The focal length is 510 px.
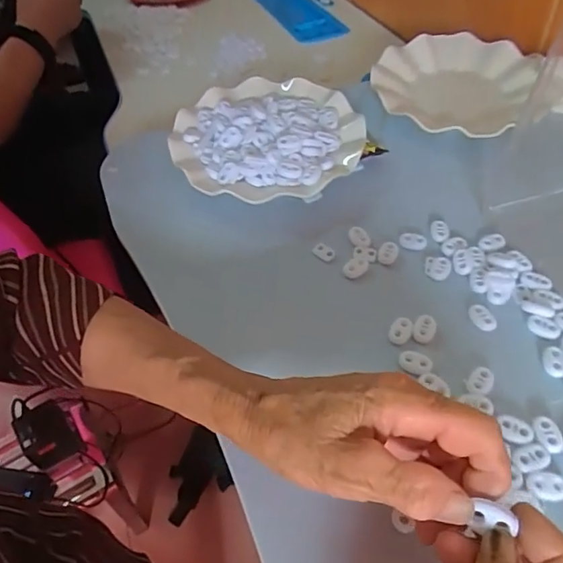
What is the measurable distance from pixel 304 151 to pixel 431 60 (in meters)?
0.237

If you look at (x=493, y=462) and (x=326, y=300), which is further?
(x=326, y=300)

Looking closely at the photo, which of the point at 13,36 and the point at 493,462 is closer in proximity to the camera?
the point at 493,462

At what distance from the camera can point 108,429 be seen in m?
1.049

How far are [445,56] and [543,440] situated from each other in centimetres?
45.6

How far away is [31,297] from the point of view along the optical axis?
12.87 inches

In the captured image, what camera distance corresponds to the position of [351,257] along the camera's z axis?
41.3 cm

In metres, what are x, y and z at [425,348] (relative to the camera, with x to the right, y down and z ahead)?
(0.102, 0.047, 0.357)

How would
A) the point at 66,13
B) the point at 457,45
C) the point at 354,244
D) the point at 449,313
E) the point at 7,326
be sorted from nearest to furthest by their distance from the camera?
1. the point at 7,326
2. the point at 449,313
3. the point at 354,244
4. the point at 457,45
5. the point at 66,13

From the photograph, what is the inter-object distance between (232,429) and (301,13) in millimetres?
956

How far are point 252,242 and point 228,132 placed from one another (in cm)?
11.9

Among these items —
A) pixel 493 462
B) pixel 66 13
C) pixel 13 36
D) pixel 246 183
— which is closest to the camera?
pixel 493 462

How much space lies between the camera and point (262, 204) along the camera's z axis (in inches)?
17.00

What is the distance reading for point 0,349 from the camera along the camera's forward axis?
332mm

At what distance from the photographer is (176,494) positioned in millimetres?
998

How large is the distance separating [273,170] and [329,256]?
0.329 ft

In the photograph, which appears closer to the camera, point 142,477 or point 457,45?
point 457,45

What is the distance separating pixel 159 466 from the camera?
3.461 feet

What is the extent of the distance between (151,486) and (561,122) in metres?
0.942

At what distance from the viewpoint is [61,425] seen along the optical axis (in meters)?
0.884

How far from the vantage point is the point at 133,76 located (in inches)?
31.81

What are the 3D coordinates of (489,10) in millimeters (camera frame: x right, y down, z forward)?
(408, -532, 992)

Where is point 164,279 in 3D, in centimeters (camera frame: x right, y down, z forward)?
(-12.5, -0.3, 54.2)
